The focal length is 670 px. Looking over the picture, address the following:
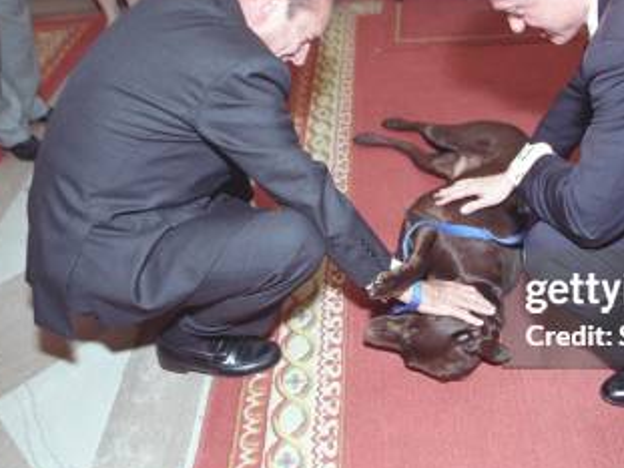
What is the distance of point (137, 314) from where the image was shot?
1608 millimetres

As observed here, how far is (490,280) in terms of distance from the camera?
1620 mm

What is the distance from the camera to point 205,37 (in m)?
1.34

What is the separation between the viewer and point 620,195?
1.23 meters

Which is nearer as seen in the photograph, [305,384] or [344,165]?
[305,384]

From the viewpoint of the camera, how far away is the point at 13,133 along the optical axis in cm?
289

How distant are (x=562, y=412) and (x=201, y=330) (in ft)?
3.03

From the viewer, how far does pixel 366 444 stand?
1.64m

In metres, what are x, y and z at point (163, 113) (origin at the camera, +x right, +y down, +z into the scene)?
(-0.29, -0.24, 1.38)

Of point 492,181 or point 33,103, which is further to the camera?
point 33,103

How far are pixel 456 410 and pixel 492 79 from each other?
178 centimetres

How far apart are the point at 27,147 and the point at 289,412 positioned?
1816 mm

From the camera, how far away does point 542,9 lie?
1.26 meters

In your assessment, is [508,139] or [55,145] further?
[508,139]

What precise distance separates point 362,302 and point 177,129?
32.9 inches

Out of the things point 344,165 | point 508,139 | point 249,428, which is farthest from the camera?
point 344,165

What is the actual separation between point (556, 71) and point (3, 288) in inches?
94.1

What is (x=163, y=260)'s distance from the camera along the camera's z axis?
1.53m

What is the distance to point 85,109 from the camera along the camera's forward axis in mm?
1440

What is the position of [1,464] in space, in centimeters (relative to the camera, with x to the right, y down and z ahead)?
(-74, 55, 179)

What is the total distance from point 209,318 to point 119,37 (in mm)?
705

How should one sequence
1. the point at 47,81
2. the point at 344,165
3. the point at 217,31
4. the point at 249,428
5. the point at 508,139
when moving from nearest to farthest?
the point at 217,31 → the point at 249,428 → the point at 508,139 → the point at 344,165 → the point at 47,81

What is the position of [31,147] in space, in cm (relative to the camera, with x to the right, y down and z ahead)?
(-115, -37, 294)
